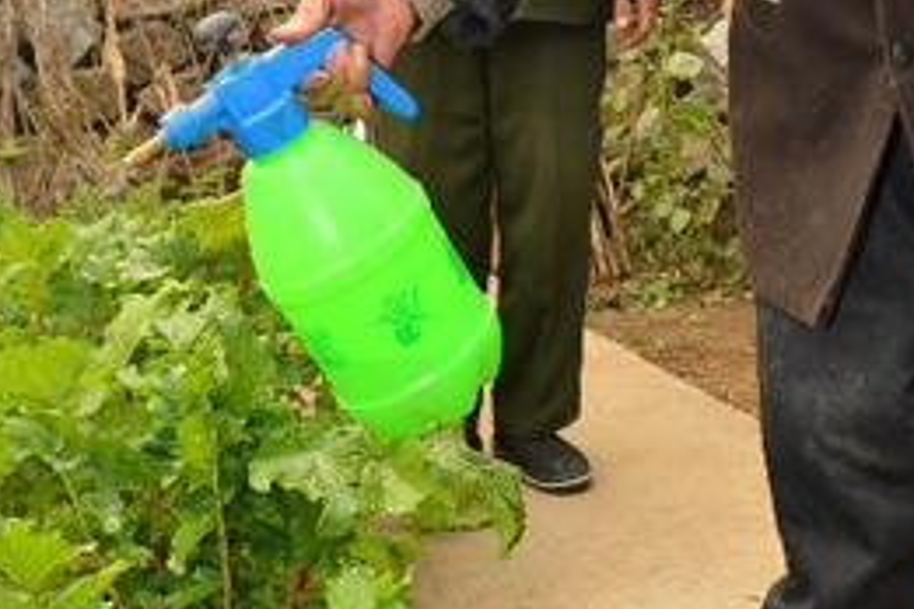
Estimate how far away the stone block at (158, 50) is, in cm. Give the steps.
Edge pixels: (122, 53), (195, 53)
Actual span ≈ 23.0 cm
Span in pixels = 195 - 122 = 73 px
Focal length ≈ 1760 px
Distance from the camera = focal length · actual span / span in pixels = 1760 · 23.0 / 73 = 554.5 cm
